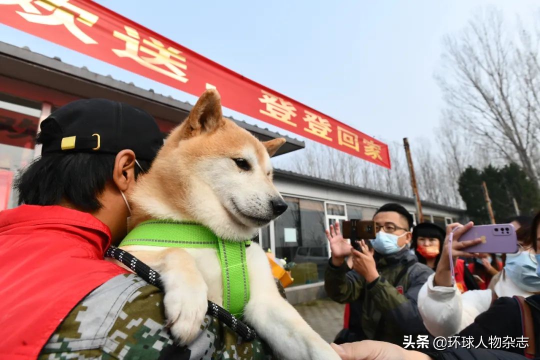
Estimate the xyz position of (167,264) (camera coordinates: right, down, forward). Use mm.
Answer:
(-420, 347, 1174)

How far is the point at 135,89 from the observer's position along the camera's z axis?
15.7 feet

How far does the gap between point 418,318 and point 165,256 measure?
2.37 meters

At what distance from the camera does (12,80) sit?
4.36 metres

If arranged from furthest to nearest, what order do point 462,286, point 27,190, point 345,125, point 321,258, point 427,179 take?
point 427,179 > point 321,258 > point 345,125 > point 462,286 > point 27,190

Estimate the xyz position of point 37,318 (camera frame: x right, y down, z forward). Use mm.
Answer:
(-601, 359, 742)

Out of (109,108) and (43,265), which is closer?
(43,265)

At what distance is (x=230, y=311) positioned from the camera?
1371mm

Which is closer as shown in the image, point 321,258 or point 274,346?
point 274,346

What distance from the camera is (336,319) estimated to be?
7711mm

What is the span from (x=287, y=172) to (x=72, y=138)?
8.36 meters

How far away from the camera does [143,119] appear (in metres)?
1.50

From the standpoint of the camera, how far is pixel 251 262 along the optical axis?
155cm

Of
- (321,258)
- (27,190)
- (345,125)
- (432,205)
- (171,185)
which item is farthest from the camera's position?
(432,205)

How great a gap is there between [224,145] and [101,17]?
4.17m

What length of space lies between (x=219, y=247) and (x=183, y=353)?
58cm

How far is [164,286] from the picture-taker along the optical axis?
3.48 ft

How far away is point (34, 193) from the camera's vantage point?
47.7 inches

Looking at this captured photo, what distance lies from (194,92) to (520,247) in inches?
207

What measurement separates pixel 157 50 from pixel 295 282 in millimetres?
7703

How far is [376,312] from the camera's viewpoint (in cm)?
277

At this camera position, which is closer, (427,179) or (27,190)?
(27,190)

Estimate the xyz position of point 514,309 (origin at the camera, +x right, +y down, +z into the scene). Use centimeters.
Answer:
(160, 85, 188)
